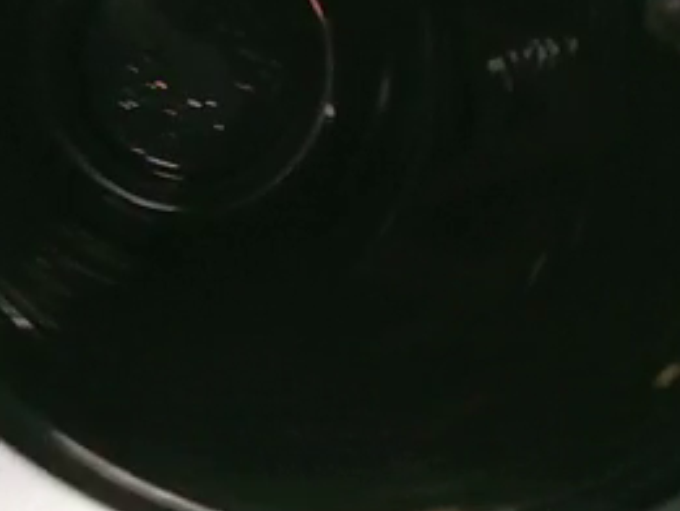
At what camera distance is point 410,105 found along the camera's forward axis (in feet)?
0.529

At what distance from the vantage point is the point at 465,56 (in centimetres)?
15.2

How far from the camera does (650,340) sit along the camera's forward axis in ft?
0.319

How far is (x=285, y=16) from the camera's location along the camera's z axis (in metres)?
0.179

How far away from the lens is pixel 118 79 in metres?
0.174

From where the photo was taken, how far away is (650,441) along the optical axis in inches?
3.42
